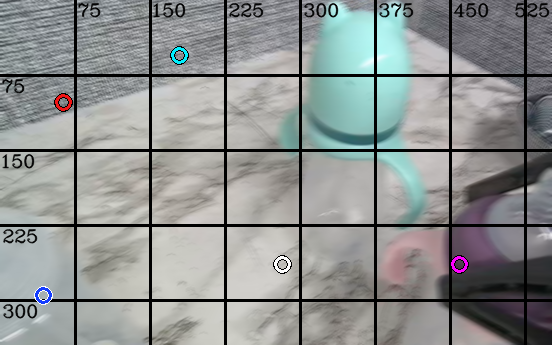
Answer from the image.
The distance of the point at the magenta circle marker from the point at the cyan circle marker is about 47.7 cm.
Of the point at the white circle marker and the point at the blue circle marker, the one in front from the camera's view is the point at the blue circle marker.
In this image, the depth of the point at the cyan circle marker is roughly 54.5 cm.
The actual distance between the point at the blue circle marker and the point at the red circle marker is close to 37.9 cm.
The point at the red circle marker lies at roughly 49.0 cm from the camera.
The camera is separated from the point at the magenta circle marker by 15.3 cm.
